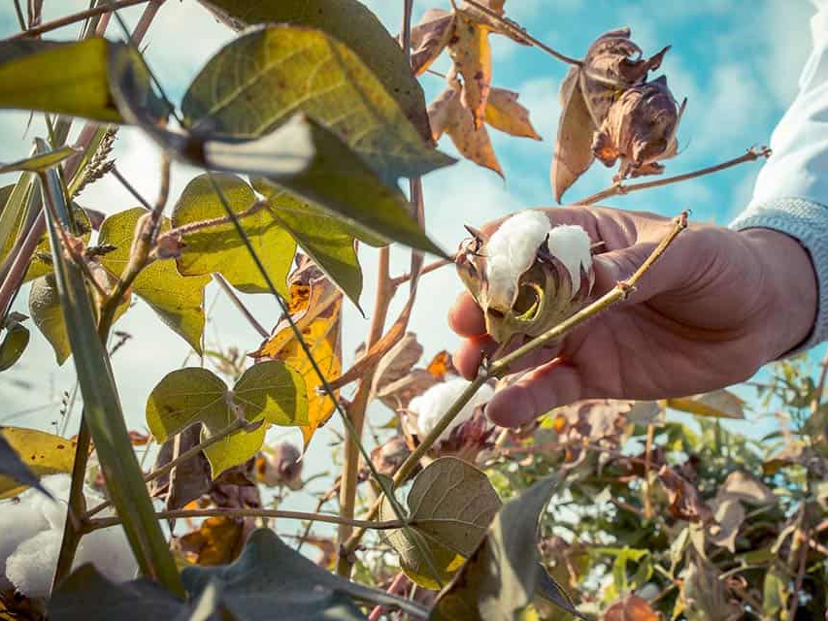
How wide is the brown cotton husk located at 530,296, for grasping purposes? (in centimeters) 3.9
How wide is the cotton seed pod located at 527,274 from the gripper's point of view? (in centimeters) 3.9
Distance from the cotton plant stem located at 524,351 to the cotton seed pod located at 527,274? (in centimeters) 3.3
